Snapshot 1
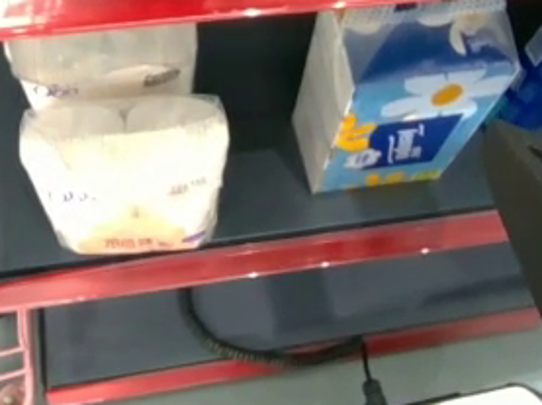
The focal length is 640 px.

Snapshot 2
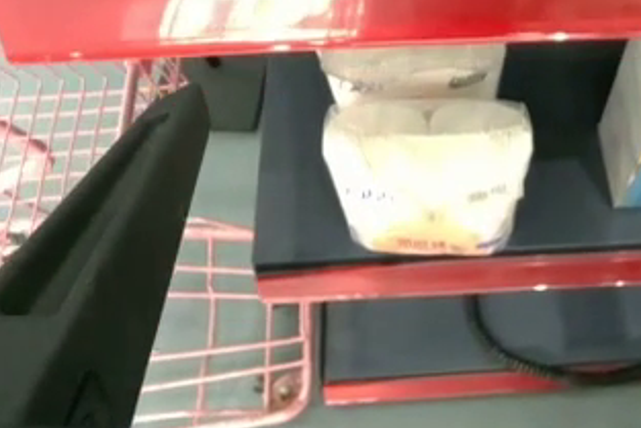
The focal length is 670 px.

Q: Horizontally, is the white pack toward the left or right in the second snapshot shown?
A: Right
